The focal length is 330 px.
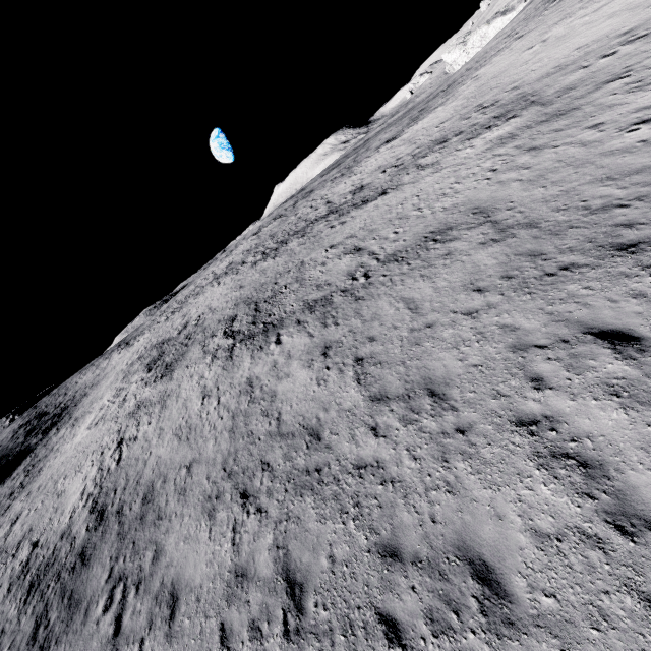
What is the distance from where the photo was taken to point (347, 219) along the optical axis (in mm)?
26125

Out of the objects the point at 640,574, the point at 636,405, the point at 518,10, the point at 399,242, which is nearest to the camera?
the point at 640,574

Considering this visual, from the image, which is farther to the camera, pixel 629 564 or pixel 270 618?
pixel 270 618

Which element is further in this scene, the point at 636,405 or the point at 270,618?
the point at 270,618

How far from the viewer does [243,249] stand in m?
56.8

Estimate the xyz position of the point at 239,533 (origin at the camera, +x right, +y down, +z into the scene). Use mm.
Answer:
(-2467, 5971, 9344)

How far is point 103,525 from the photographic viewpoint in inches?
545

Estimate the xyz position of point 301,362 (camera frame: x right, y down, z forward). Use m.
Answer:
(-1.04, 1.62, 14.20)

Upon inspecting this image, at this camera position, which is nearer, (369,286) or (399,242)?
(369,286)

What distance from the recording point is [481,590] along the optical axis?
5.58 metres

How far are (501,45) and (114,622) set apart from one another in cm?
5282

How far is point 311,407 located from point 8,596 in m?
16.2

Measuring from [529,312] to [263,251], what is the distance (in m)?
34.4

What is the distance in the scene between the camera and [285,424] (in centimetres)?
1175

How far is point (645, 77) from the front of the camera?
13.6 m

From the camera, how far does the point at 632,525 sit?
5133mm

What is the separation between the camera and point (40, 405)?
231 feet

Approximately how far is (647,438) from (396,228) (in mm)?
14975

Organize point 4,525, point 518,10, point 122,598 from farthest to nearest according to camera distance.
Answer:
point 518,10 → point 4,525 → point 122,598

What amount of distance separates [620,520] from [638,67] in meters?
19.4

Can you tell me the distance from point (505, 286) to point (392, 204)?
13.4 metres

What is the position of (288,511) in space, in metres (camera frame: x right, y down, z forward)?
(-1.02, 5.11, 8.95)

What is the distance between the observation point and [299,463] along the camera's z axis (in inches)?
393
